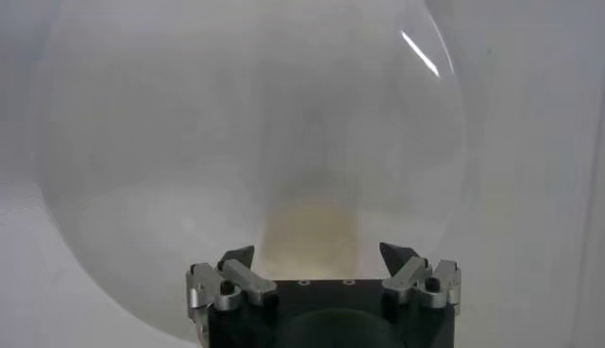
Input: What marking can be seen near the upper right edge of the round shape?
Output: There is a short, bright white streak that looks like a reflection of light.
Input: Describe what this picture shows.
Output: A black and silver robot gripper is above a large, pale, glossy round object on a whitish surface, with a blurry beige patch near the gripper.
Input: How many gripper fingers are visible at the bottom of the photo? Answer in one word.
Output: Two
Input: please estimate depth for point (221, 84)
Output: 23.0cm
Input: Tell me how far into the scene point (566, 237) sits, measured from the camera.
Output: 33.0cm
Input: I'm trying to tell which is farther from the camera, point (589, 151) or the spot @ (311, 232).
Output: point (589, 151)
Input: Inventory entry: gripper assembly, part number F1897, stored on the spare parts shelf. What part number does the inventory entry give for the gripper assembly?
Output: The part number given is F1897.
